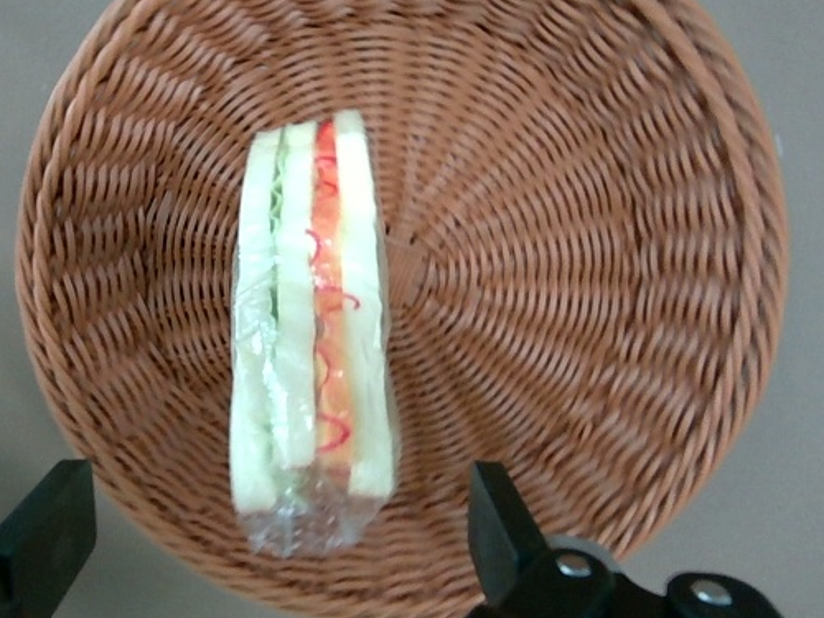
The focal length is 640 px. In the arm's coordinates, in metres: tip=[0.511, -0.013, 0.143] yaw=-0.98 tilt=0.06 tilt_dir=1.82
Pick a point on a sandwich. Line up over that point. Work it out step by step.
Sandwich: at (305, 333)
Going straight down, the gripper lands at: (294, 442)
Offset right in the picture ≈ 0.001 m
Offset up in the picture ≈ 0.026 m
Picture right, in the arm's axes = (cos(yaw), sin(yaw)) = (cos(-0.98), sin(-0.98)) = (0.557, -0.830)
Picture up, in the arm's axes = (-sin(yaw), cos(yaw)) = (0.830, 0.557)
Move = offset right × picture right + offset up × picture up = 0.001 × (0.557, -0.830) + 0.026 × (0.830, 0.557) = (0.022, 0.014) m
New position = tip + move = (0.511, -0.013) + (0.022, 0.014) = (0.533, 0.001) m
Length of the move = √(0.022² + 0.014²) = 0.026 m
Lined up to begin with (within 0.02 m)? 0.026 ≥ 0.02, so no
